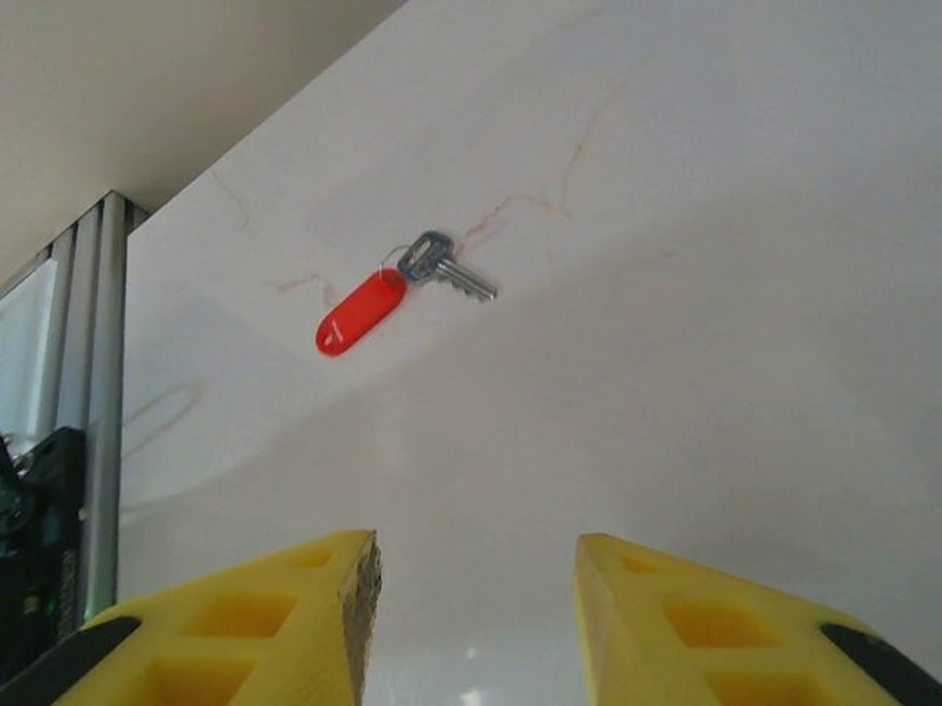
Advance the TCP 250 millimeters along its approach direction: would it remain short of the key @ x=361, y=312? Answer yes or no.
=> no
You're trying to reach the key @ x=361, y=312. Move left or right?
=> Left, that's it.
